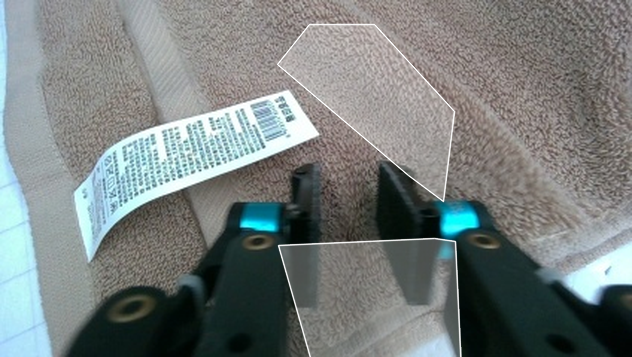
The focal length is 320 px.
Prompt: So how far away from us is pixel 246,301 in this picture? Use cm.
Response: Roughly 5.6 cm.

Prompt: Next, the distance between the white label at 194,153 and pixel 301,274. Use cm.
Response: Roughly 7.8 cm.

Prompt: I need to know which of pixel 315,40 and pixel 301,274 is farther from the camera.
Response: Pixel 315,40.

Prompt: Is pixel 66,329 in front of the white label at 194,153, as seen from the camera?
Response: Yes.

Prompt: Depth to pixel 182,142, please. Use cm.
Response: Roughly 13.7 cm.

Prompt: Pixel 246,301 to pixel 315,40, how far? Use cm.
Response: Roughly 14.9 cm.

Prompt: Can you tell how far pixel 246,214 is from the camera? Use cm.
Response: Roughly 8.5 cm.

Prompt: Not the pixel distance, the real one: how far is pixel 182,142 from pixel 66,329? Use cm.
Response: Roughly 7.6 cm.

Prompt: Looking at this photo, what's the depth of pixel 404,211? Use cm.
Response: Roughly 8.3 cm.

